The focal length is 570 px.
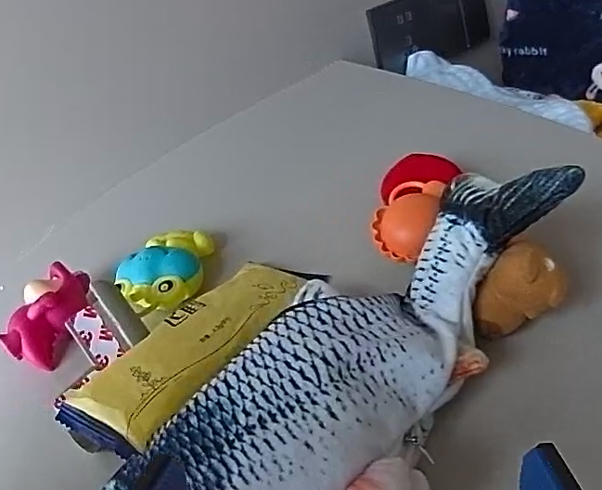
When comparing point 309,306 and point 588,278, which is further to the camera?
point 588,278

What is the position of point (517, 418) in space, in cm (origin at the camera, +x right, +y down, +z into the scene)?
(8.7, 6.9, 21.0)

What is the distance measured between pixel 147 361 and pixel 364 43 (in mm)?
436

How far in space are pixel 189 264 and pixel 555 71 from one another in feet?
1.411

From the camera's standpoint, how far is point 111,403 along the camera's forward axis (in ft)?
0.688

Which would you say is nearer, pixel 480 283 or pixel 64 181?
pixel 480 283

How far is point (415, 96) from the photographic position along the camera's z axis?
17.65 inches

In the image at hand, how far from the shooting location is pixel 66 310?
1.031ft

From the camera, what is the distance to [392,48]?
572 mm

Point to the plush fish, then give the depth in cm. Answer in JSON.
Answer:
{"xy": [317, 394], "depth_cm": 19.2}

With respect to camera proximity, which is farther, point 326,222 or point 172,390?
point 326,222

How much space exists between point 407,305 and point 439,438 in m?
0.058

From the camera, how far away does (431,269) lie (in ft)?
0.780

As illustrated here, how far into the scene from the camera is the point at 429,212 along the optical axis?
28.2cm

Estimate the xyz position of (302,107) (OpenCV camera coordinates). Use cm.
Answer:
(0.0, -11.8, 48.0)

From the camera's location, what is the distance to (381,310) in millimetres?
225

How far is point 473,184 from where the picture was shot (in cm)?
24.5

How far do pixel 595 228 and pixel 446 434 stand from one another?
0.487ft
